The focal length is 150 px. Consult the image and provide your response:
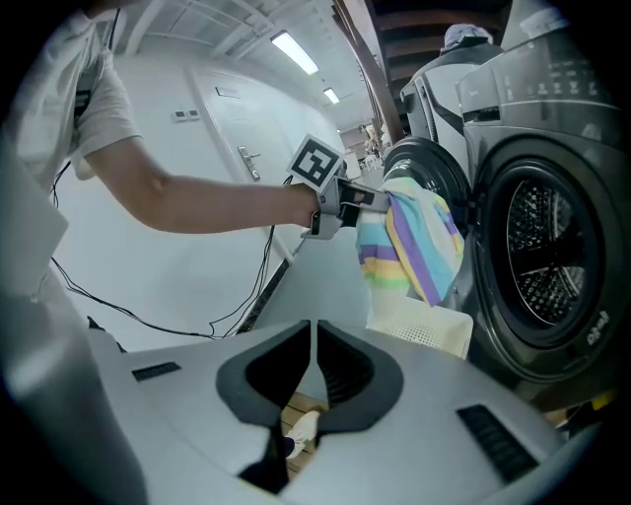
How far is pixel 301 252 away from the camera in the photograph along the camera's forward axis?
5.222 ft

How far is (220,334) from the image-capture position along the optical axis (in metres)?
0.749

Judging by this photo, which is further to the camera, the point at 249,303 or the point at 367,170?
the point at 367,170

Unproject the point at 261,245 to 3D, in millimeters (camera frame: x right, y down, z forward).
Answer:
(-449, -39, 1186)

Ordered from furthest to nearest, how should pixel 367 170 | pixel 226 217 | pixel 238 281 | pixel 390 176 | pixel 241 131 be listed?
pixel 367 170 > pixel 241 131 > pixel 238 281 > pixel 390 176 > pixel 226 217

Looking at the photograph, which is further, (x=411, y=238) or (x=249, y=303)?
(x=249, y=303)

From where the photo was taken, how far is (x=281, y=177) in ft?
5.073

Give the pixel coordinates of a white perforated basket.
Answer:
(421,331)

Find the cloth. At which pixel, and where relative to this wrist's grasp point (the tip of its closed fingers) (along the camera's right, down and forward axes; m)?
[415, 243], offset (0.160, -0.063, 0.098)

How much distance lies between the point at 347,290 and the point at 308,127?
9.856 ft

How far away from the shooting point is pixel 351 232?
60.73 inches

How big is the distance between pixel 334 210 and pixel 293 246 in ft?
4.556

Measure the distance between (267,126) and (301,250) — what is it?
1.518 meters

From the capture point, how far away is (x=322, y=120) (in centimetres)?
339.0

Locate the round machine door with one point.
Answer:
(426,167)

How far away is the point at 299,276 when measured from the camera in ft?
4.113

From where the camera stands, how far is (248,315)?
0.956 meters

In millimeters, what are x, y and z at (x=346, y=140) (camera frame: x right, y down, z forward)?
(992, -3564, 4154)

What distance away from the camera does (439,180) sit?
1.225 feet

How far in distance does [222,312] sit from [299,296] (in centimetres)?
53.3
